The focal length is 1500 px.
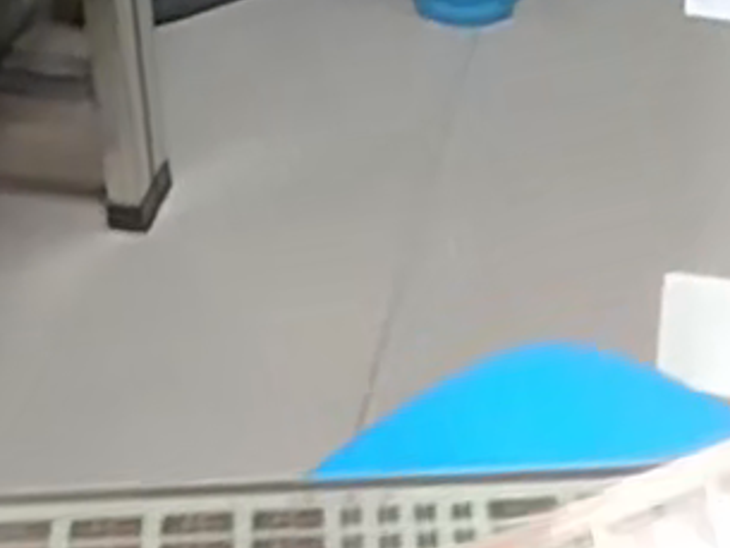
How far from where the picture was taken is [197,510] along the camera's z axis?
52.1 centimetres

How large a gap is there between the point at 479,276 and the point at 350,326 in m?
0.122

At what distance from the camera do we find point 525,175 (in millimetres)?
1372

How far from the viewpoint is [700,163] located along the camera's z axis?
4.463 ft

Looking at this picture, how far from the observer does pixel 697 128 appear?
4.670ft

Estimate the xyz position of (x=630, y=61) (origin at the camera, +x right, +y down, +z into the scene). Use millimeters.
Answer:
(267, -214, 1481)

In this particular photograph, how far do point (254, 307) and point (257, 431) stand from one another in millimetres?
133

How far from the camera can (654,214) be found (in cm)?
130.7

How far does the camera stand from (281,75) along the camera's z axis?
4.845 ft

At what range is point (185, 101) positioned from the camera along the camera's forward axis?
1.444 metres

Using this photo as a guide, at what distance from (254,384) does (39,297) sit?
0.650 ft

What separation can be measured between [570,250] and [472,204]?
107mm

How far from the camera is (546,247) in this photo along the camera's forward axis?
1.295 meters

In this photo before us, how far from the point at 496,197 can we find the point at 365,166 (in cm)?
13.0

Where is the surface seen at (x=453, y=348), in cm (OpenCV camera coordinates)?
(7.2, 5.9, 121.9)

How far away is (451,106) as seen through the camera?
144.7 cm

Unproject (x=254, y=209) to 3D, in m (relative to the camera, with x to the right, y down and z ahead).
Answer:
(-0.097, -0.058, 1.343)

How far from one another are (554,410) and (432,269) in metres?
0.726
